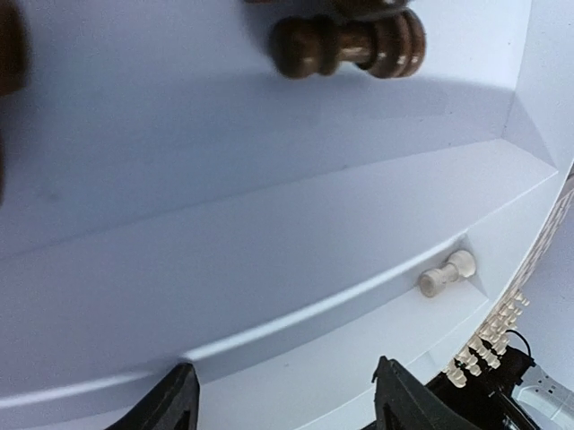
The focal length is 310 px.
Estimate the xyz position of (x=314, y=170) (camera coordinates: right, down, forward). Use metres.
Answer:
(0.009, -0.012, 0.077)

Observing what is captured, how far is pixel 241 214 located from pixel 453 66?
0.256 feet

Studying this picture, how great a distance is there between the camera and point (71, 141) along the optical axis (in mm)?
45

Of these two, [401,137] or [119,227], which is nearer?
[119,227]

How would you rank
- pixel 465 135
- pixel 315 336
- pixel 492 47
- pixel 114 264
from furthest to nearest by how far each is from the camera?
pixel 315 336 → pixel 465 135 → pixel 492 47 → pixel 114 264

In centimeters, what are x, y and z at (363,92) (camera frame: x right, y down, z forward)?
(2.0, -3.0, 6.8)

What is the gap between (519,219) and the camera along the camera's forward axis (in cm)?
11.0

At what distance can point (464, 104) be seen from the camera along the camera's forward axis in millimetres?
91

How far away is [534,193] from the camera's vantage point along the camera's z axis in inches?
3.97

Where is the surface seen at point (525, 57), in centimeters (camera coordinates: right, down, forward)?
(11.0, -7.1, 9.4)

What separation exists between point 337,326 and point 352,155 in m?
0.083

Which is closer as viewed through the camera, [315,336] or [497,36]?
[497,36]

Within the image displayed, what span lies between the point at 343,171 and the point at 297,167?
17 mm

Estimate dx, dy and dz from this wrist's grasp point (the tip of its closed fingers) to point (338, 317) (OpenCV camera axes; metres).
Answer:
(0.023, -0.011, 0.032)

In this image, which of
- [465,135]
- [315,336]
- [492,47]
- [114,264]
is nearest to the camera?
[114,264]

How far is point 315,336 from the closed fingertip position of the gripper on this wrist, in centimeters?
3.5

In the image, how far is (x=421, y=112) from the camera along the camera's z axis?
0.271 ft

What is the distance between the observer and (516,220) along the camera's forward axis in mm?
112

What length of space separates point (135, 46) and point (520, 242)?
15.7cm

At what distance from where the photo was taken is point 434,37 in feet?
0.221

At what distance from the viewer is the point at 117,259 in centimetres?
6.1

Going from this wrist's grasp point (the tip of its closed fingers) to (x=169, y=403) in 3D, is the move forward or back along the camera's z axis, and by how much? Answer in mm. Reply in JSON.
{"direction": "back", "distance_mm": 24}

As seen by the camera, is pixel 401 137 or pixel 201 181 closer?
pixel 201 181

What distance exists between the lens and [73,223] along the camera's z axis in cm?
5.4

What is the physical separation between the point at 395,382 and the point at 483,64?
0.109 m

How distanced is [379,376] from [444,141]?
85 mm

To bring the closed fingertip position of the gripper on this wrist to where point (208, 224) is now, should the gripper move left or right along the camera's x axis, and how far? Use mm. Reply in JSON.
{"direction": "left", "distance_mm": 19}
